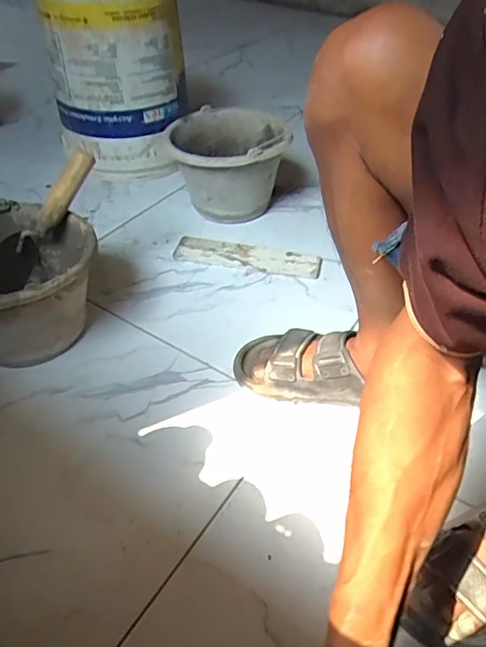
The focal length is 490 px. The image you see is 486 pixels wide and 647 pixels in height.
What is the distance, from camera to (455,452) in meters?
0.355

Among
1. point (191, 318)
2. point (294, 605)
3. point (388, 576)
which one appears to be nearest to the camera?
point (388, 576)

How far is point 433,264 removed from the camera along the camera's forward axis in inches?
10.80

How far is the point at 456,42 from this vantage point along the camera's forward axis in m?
0.222

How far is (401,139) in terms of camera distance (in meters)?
0.359

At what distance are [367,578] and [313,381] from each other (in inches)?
12.92

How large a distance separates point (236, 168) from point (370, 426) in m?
0.636

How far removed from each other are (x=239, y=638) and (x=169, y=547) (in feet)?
0.368

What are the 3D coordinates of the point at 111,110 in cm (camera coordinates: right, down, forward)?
(-27.0, -44.1, 101.8)

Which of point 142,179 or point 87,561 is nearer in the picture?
point 87,561

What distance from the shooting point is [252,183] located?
0.913 metres

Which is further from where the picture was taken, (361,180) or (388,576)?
(361,180)

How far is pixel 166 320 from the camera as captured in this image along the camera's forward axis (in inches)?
31.04

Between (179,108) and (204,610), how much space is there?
3.116 feet

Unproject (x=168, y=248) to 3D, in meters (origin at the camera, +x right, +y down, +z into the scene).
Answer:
(-0.142, -0.144, 0.941)

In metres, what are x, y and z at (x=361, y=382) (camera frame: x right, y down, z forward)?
(0.149, 0.074, 0.617)

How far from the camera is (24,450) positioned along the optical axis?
62.7 centimetres

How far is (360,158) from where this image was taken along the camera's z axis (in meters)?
0.390

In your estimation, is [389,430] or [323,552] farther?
[323,552]

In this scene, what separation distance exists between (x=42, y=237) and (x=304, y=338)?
16.91 inches

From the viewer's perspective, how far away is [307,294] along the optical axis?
84.1 cm

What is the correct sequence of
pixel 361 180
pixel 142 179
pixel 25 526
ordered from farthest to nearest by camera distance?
pixel 142 179, pixel 25 526, pixel 361 180

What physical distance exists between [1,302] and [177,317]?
27.0 centimetres
